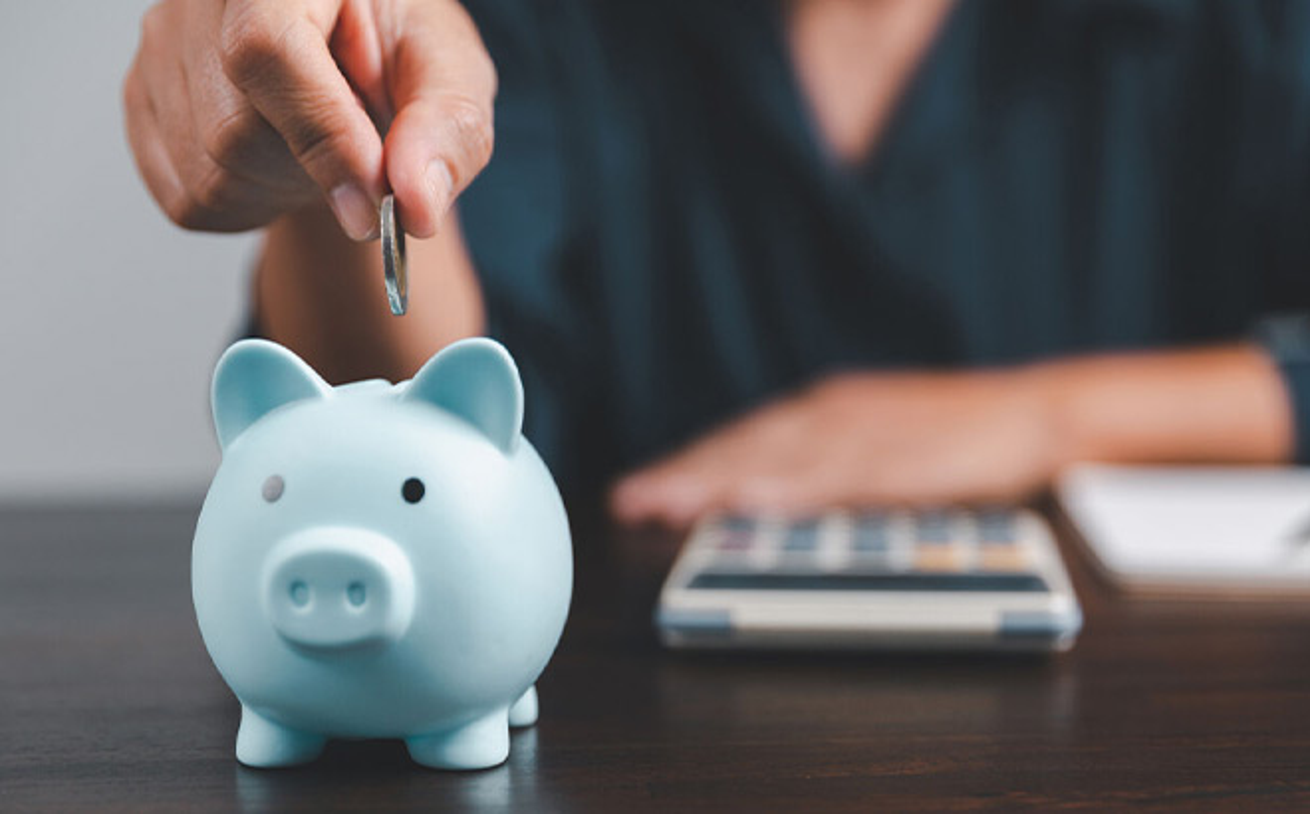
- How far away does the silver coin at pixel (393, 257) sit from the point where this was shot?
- 42.0 centimetres
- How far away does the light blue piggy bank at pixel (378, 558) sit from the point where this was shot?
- 39.7 centimetres
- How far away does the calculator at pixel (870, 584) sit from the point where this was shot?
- 51.5 centimetres
